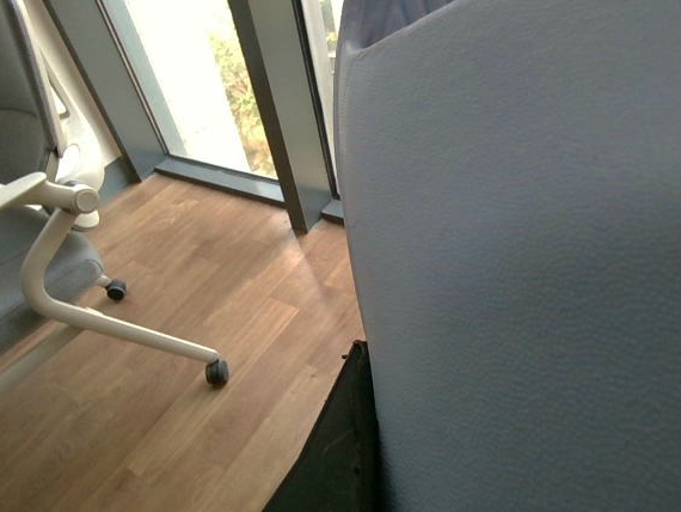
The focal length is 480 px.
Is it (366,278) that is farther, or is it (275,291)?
(275,291)

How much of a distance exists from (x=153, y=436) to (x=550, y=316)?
965 millimetres

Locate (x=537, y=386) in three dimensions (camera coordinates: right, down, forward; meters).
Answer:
(0.026, 0.017, 0.063)

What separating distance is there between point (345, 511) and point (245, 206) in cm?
143.0

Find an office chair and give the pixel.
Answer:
(25, 236)

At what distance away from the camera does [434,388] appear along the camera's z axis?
6.9 cm

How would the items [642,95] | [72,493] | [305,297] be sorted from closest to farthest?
[642,95] < [72,493] < [305,297]

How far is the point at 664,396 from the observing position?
5.7cm

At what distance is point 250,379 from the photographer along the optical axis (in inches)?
37.29

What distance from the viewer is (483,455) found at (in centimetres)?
6.6

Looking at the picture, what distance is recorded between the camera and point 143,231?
1.428 m

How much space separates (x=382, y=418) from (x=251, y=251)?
1218 mm

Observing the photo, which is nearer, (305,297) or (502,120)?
(502,120)

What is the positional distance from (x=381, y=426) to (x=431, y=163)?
0.040m

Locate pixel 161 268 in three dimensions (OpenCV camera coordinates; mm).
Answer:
(-479, 34, 1273)

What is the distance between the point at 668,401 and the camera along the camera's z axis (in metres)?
0.057

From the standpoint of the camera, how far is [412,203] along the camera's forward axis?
0.069 m

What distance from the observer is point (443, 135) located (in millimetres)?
66
